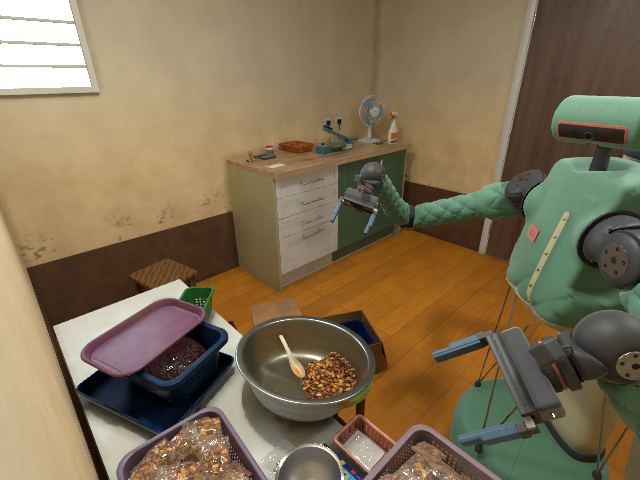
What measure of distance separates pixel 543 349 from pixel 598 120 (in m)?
0.721

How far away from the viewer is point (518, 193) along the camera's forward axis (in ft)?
3.809

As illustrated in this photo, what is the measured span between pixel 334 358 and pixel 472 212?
30.04 inches

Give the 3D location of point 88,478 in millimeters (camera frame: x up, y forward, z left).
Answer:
(-444, 647, 431)

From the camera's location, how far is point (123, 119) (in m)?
2.054

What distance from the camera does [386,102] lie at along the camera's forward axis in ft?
11.103

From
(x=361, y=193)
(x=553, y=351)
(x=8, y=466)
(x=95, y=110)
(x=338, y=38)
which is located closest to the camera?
(x=8, y=466)

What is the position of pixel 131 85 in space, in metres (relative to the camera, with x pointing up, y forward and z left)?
(0.904, 2.031, 1.103)

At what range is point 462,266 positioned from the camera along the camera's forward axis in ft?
9.542

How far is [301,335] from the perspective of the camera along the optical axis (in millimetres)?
1260

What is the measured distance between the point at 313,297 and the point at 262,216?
689 mm

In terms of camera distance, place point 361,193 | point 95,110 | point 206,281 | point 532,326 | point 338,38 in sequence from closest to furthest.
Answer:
point 361,193, point 95,110, point 532,326, point 206,281, point 338,38

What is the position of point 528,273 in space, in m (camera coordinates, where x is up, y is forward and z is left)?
(-0.101, 1.043, -0.627)

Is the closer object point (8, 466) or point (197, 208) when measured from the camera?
point (8, 466)

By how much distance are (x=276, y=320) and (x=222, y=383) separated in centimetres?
26.3

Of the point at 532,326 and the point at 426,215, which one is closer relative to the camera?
the point at 426,215

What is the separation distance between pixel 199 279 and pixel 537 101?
2.834 metres

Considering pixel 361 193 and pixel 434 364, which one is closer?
pixel 361 193

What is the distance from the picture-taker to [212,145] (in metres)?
2.478

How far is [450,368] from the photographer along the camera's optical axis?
1892 millimetres

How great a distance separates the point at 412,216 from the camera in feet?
5.214

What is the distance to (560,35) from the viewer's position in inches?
89.85

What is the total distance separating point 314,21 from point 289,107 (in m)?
0.686
